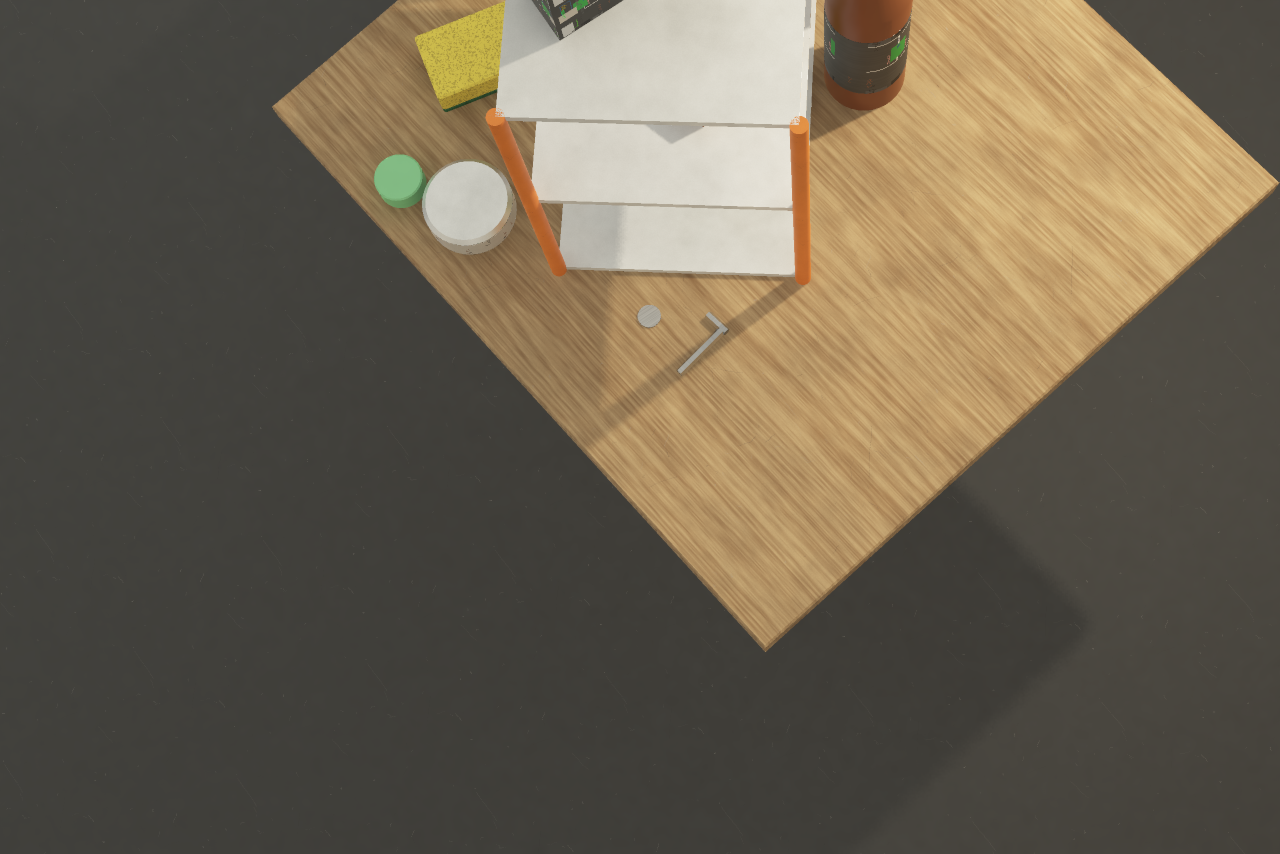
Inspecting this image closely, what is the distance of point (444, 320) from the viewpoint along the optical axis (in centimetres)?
258.8

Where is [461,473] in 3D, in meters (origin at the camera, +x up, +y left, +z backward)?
(-0.061, 0.233, -2.537)

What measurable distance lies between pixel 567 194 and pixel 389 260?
1027 mm

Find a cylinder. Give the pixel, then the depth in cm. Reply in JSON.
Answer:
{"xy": [400, 181], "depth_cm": 181.9}

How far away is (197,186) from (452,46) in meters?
0.94

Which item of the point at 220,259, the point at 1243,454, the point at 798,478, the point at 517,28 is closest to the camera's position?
the point at 517,28

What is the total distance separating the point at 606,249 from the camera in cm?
180.2

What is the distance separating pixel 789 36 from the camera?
4.742 ft

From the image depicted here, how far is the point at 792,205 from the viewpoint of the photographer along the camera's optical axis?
1594 millimetres

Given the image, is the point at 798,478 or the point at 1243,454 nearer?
the point at 798,478

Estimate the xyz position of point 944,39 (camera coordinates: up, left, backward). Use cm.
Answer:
(36.5, -28.7, -182.8)

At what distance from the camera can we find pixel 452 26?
1.84m

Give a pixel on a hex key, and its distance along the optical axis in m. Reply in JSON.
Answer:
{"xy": [706, 343], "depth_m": 1.772}

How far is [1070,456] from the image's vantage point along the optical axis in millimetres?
2471

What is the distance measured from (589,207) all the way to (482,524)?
31.32 inches

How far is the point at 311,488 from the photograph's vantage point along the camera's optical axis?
2.55m

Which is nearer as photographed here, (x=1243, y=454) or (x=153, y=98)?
(x=1243, y=454)

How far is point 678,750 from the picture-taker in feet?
7.97

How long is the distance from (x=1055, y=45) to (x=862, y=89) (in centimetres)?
19.8
